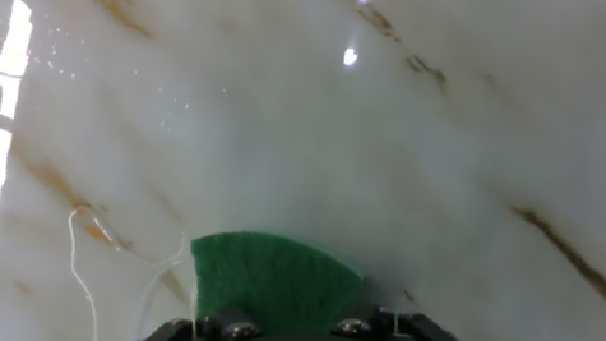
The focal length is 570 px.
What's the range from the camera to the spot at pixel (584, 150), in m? Depth: 0.270 metres.
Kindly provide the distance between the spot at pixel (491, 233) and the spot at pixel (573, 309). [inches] It's about 1.9 inches.
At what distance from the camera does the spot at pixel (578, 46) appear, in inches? 10.7 inches or so.
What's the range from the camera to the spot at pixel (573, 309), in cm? Close to 26.7 centimetres.
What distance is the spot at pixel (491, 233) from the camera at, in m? Around 0.273 metres.
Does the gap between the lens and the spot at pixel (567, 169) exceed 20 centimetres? Yes
